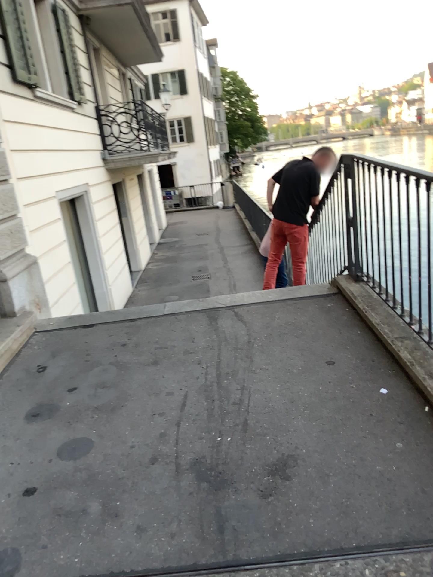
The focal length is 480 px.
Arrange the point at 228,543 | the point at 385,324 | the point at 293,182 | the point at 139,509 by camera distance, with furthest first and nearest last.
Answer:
the point at 293,182 > the point at 385,324 > the point at 139,509 > the point at 228,543

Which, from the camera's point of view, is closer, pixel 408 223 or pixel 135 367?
pixel 408 223

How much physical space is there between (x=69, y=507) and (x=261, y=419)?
102cm

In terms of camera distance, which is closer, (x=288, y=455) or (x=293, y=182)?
(x=288, y=455)

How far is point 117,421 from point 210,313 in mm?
1577

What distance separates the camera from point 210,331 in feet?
12.1

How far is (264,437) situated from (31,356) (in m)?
2.05

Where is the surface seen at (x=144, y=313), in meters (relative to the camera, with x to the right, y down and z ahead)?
(-0.64, 0.23, 4.20)

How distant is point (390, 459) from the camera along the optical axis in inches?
84.4

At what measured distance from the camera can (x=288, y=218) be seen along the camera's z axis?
16.3 ft

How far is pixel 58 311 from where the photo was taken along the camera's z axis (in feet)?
15.5

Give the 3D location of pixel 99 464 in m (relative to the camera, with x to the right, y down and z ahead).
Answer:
(-0.57, 0.86, 2.32)

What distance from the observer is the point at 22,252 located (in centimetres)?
445

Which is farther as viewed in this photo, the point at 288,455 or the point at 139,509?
the point at 288,455

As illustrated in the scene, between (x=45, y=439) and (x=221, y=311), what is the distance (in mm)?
1875

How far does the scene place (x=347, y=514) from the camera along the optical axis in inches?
74.4

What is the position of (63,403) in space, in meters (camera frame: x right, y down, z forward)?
(-0.93, 0.71, 2.89)

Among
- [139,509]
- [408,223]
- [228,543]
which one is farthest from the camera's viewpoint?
[408,223]

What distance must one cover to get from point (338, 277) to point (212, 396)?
1.79 metres

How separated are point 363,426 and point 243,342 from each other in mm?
1193

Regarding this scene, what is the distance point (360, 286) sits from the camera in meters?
3.65

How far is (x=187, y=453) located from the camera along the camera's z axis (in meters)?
2.33

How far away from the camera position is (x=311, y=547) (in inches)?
69.5
